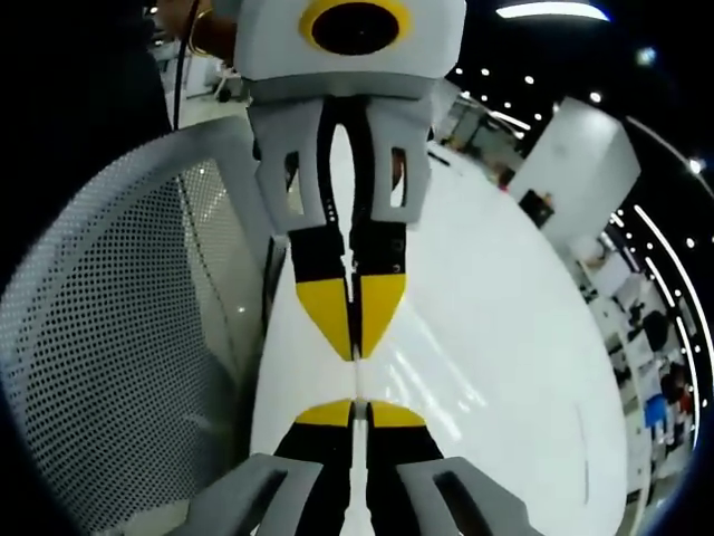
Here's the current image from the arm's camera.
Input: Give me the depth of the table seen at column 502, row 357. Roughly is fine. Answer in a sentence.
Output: Its depth is about 286 mm.
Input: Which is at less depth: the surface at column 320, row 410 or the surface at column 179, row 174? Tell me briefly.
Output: The surface at column 320, row 410, I think.
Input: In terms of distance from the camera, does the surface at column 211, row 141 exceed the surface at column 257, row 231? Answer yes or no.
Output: no
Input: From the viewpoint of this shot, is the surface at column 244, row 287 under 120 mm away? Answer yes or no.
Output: no
